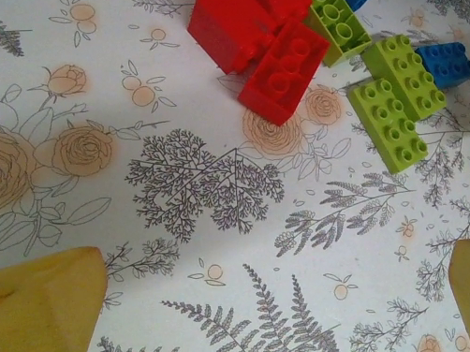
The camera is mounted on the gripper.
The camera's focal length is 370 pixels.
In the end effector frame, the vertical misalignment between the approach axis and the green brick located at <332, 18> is 30 millimetres up.
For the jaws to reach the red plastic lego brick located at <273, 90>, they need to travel 0 millimetres to the left, 0 millimetres up and 129 millimetres forward.
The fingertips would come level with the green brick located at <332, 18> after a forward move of 196 millimetres.
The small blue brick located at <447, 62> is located 252 millimetres from the end effector's fingertips.
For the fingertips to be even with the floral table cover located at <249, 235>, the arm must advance 83 millimetres.
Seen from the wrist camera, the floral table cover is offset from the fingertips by 13 millimetres to the left.
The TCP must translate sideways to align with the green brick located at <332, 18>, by 42 millimetres to the right.
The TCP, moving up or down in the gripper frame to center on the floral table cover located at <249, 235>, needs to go 66 millimetres down.
